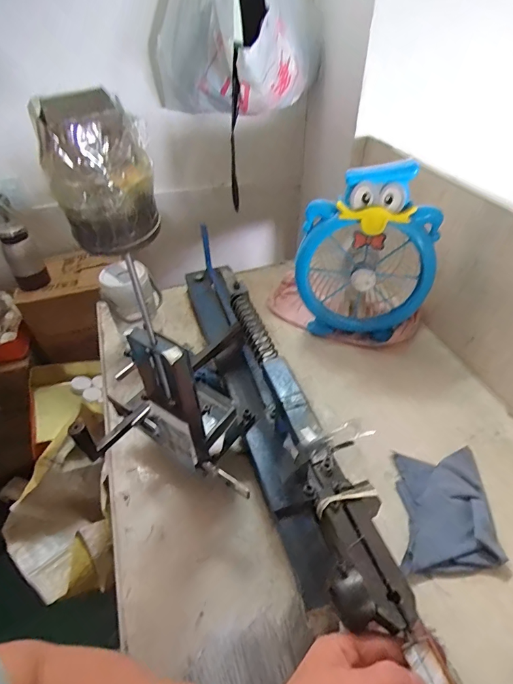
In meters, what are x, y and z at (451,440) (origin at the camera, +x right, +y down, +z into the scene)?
(0.289, 0.146, 0.584)

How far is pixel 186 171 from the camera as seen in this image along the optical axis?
1.122 m

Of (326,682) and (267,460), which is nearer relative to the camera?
(326,682)

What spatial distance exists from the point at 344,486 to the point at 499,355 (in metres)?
0.410

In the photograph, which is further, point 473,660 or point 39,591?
point 39,591

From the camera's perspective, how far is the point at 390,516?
1.660 feet

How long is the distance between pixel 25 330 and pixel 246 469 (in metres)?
0.808

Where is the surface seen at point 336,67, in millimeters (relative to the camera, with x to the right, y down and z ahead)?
(188, -645, 925)

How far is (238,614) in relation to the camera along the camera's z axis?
43.1 cm

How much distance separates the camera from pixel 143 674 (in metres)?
0.296

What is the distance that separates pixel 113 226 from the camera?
0.245 meters

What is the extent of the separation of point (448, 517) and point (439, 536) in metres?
0.030

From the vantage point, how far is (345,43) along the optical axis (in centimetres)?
91.9

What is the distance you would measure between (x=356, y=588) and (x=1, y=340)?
1074mm

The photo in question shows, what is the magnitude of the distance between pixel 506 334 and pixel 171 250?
97.6cm

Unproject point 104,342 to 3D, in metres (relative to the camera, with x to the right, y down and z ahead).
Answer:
(-0.305, 0.001, 0.789)

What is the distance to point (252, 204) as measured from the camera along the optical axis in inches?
47.40

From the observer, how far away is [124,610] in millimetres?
441

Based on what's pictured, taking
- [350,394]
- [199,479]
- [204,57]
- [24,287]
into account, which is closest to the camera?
[199,479]

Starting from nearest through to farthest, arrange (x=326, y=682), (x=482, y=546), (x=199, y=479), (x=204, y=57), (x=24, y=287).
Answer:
(x=326, y=682), (x=482, y=546), (x=199, y=479), (x=204, y=57), (x=24, y=287)

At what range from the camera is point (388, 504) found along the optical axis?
0.516 m

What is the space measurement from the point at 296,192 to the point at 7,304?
3.076 ft

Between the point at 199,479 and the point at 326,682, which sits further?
the point at 199,479
